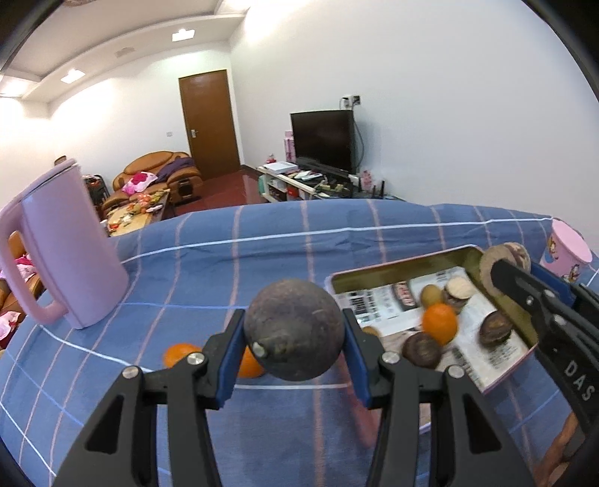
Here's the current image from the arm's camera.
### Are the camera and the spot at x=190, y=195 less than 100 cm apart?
No.

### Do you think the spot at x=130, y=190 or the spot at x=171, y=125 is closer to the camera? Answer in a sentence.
In the depth comparison of the spot at x=130, y=190 and the spot at x=171, y=125, the closer one is the spot at x=130, y=190.

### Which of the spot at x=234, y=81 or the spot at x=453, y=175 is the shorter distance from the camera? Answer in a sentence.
Between the spot at x=234, y=81 and the spot at x=453, y=175, the one more in the foreground is the spot at x=453, y=175.

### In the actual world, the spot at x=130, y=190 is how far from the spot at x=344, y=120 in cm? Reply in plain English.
Straight-line distance, the spot at x=130, y=190 to the spot at x=344, y=120: 292 cm.

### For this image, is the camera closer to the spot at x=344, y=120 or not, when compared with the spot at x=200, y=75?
Yes.

